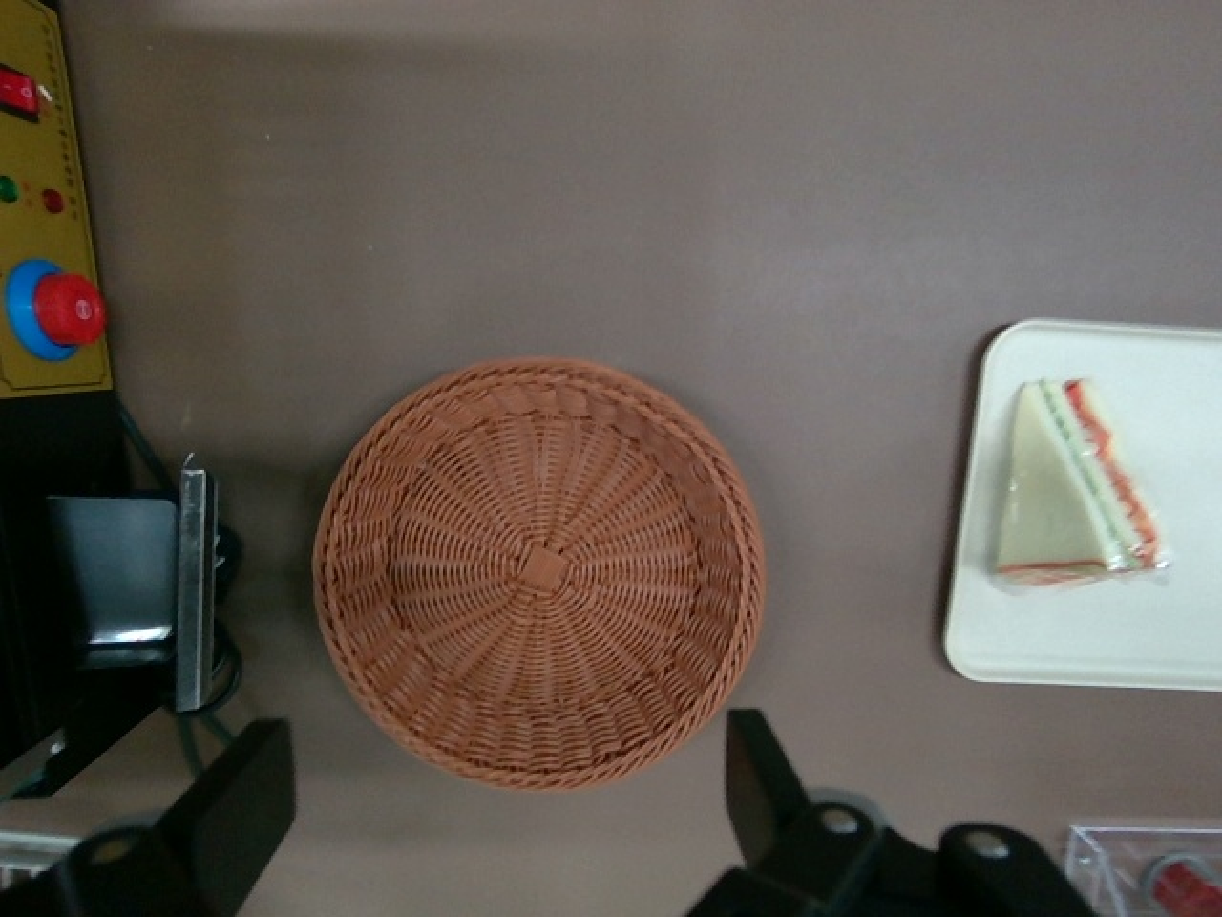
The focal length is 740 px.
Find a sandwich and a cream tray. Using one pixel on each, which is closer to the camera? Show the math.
Sandwich: pixel (1077, 486), depth ≈ 49.2 cm
Cream tray: pixel (1146, 640), depth ≈ 55.6 cm
Compare the depths: 49.2 < 55.6
Closer: sandwich
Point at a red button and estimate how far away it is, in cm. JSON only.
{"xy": [46, 287], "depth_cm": 43.3}
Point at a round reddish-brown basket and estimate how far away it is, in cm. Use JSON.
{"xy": [539, 572], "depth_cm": 52.2}
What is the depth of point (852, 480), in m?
0.532
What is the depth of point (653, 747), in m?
0.502
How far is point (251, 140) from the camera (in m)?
0.482
